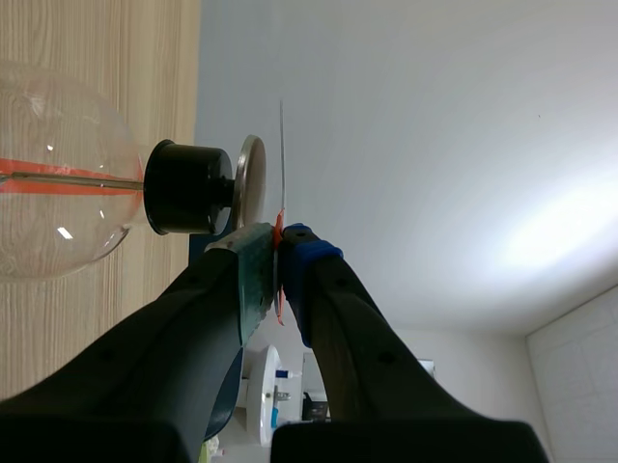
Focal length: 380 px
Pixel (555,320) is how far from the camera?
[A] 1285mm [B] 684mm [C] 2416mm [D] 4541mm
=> C
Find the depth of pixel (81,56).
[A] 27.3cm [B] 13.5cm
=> A
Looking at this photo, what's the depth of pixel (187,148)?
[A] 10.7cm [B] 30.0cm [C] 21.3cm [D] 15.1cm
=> D
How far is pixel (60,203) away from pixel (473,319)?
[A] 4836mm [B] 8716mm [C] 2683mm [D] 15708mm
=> C
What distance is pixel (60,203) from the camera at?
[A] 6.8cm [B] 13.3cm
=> B
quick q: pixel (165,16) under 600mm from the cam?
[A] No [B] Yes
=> B
